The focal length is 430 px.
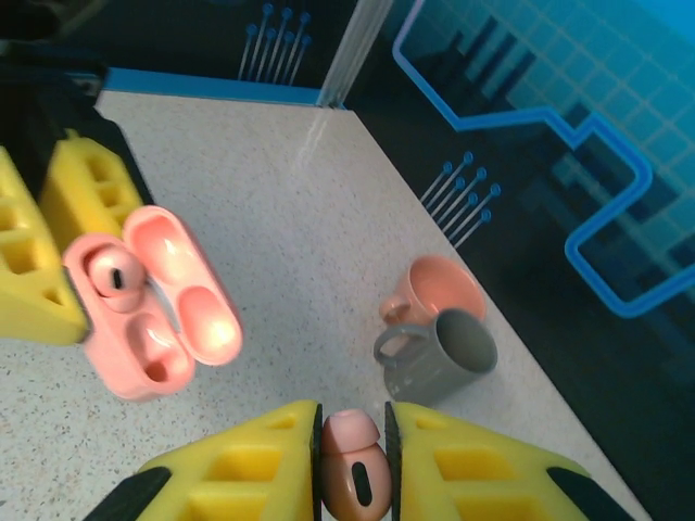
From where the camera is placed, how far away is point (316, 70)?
866 millimetres

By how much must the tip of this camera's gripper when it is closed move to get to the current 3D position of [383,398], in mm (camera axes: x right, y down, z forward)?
(39, 122, 403)

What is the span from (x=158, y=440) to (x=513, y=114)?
2.036ft

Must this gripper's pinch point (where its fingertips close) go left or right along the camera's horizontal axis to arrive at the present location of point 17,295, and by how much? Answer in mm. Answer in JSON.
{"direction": "left", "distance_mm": 97}

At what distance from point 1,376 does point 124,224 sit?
30.2cm

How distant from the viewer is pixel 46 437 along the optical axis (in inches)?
13.22

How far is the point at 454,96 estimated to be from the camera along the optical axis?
0.707m

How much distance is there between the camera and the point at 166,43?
2.220ft

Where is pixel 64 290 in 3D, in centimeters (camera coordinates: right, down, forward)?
(-8.9, 0.8, 13.1)

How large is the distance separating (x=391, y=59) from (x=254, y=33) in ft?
0.833

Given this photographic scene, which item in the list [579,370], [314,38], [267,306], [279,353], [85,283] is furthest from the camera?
[314,38]

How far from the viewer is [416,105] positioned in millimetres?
771

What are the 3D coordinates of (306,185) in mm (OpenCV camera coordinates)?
(-67, -127, 677)

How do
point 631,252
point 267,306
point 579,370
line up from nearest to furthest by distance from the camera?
point 267,306
point 631,252
point 579,370

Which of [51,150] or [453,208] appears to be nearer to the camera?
[51,150]

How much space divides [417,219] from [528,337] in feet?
0.872

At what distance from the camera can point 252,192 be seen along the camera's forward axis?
2.008ft

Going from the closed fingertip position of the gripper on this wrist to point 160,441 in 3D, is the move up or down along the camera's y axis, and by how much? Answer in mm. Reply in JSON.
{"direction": "down", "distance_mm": 120}

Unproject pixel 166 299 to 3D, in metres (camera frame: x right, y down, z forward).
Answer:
(-0.062, 0.012, 0.143)

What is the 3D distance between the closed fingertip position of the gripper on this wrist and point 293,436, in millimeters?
24

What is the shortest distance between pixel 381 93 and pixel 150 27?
0.415 meters

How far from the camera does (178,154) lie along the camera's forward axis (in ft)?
1.945

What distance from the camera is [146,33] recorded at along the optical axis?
649 millimetres

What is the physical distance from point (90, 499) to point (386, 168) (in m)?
0.666

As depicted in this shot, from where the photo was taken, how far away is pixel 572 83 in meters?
0.566

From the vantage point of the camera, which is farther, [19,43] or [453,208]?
[453,208]

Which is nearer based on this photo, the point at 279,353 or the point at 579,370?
the point at 279,353
